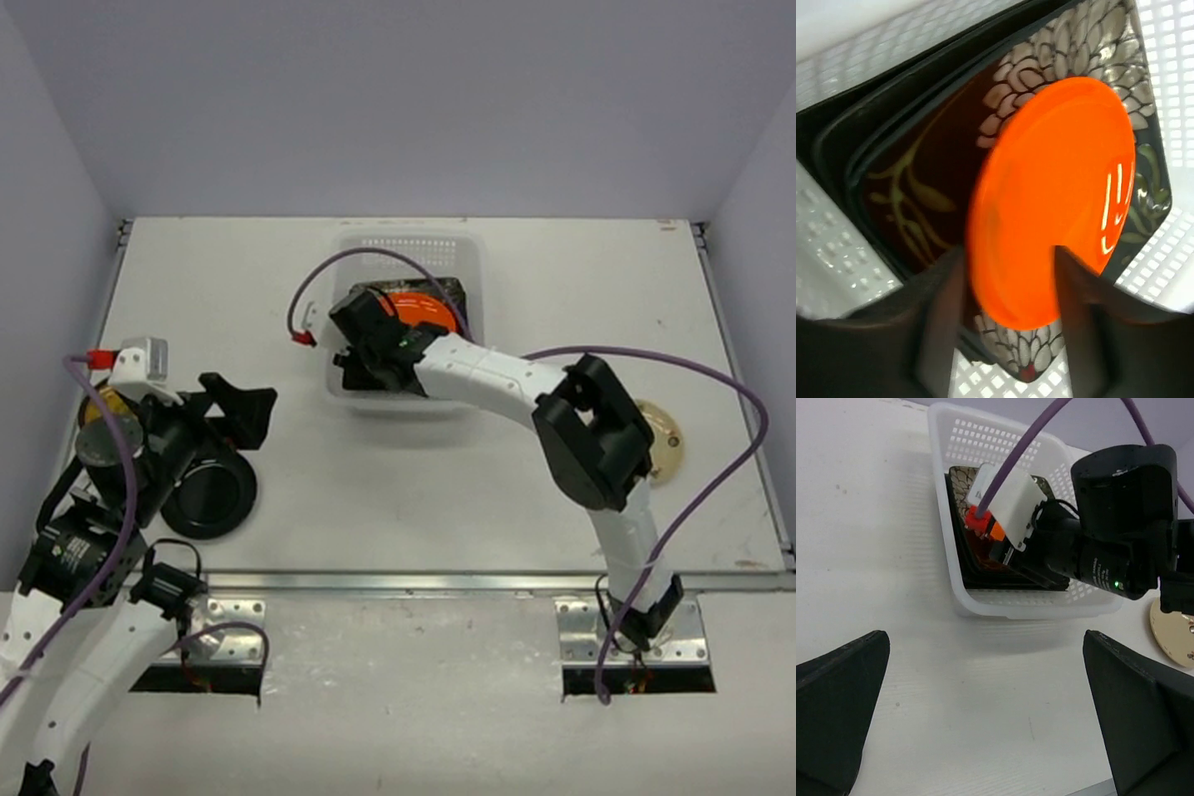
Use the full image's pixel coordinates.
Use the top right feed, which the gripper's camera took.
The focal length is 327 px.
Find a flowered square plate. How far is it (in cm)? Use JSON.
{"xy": [1010, 76], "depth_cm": 15.7}
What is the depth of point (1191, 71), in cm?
24.8
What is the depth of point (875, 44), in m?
0.13
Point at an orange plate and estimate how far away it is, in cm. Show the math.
Location: (1054, 199)
Edges: (1006, 326), (1095, 80)
Size in the image = √((1095 - 1006)² + (326 - 80)²) = 262 px
Actual size ≈ 14.1 cm
Depth = focal length · actual size / size in the image = 327 · 14.1 / 262 = 17.6 cm
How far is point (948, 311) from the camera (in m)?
0.10
